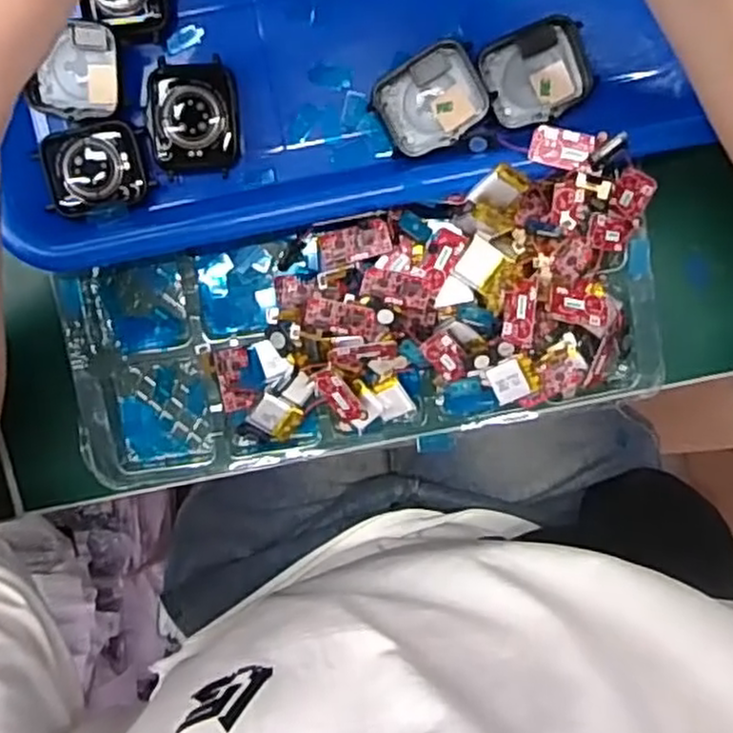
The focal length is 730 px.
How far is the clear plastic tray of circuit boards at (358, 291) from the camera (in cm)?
31.7
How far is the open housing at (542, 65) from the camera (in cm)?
30.3
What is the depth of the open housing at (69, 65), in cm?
29.9
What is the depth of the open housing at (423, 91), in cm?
30.2
